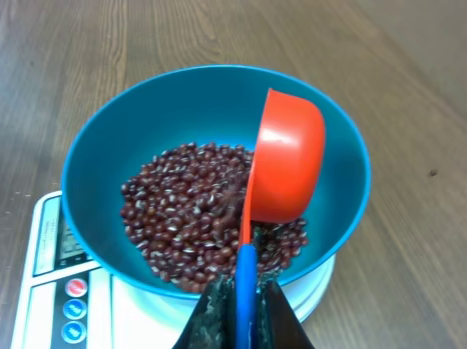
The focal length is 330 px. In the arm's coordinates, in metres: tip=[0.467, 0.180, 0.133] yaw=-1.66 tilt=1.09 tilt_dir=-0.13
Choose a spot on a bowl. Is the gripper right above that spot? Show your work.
Bowl: at (197, 104)
Where the gripper would land: (253, 297)
Error right in the image ≈ -0.038 m
Error up in the image ≈ 0.164 m
Image right, in the arm's axes = (cos(yaw), sin(yaw)) = (cos(-1.66), sin(-1.66)) = (-0.089, -0.996)
Image up, in the arm's axes = (-sin(yaw), cos(yaw)) = (0.996, -0.089)
Move = error right · image right + error up · image up = -0.038 · (-0.089, -0.996) + 0.164 · (0.996, -0.089) = (0.167, 0.023) m
Goal = tip + move = (0.467, 0.180) + (0.167, 0.023) = (0.634, 0.203) m
Distance to move = √(0.167² + 0.023²) = 0.169 m
Lined up (within 0.02 m)? 0.169 ≥ 0.02, so no
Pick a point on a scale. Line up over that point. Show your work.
Scale: at (88, 318)
Where the gripper would land: (253, 297)
Error right in the image ≈ -0.094 m
Error up in the image ≈ 0.024 m, after correcting for the viewing angle (in raw pixels, the point is below the landing spot)
Image right, in the arm's axes = (cos(yaw), sin(yaw)) = (cos(-1.66), sin(-1.66)) = (-0.089, -0.996)
Image up, in the arm's axes = (-sin(yaw), cos(yaw)) = (0.996, -0.089)
Move = error right · image right + error up · image up = -0.094 · (-0.089, -0.996) + 0.024 · (0.996, -0.089) = (0.032, 0.091) m
Goal = tip + move = (0.467, 0.180) + (0.032, 0.091) = (0.499, 0.271) m
Distance to move = √(0.032² + 0.091²) = 0.096 m
Lined up to begin with (within 0.02 m)? 0.096 ≥ 0.02, so no
